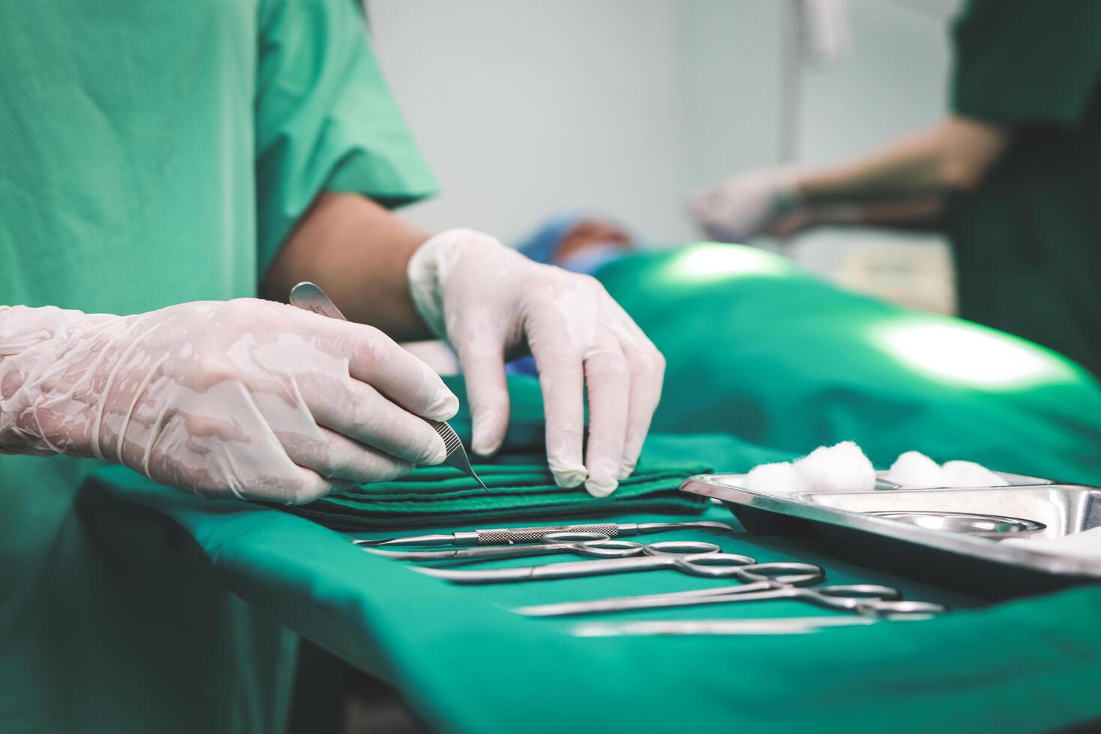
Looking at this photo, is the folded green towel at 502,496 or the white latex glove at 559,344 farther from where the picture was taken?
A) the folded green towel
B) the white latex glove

B) the white latex glove

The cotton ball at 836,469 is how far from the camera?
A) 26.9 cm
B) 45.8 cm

B) 45.8 cm

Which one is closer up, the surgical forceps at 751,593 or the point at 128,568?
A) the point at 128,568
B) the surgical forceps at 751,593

B) the surgical forceps at 751,593

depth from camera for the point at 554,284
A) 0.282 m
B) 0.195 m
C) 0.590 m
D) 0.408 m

C) 0.590 m

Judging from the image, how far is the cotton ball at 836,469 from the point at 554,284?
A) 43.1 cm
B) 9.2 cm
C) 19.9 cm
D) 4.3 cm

C) 19.9 cm

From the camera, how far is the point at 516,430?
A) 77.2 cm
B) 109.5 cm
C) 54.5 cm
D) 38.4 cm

C) 54.5 cm

